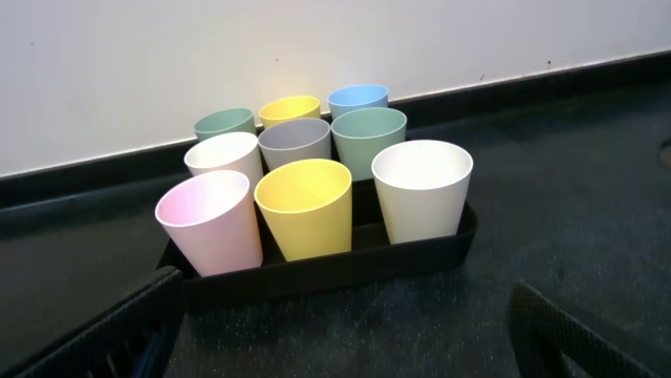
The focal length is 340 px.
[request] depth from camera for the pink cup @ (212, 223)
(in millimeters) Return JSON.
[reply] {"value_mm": 245}
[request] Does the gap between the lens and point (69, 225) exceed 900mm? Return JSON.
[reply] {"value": false}
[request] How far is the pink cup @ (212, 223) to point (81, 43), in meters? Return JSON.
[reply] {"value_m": 0.340}
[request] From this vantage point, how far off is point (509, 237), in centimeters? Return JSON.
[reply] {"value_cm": 30.1}
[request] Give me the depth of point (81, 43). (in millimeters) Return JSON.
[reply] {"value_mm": 411}
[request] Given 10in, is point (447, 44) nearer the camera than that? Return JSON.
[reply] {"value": false}
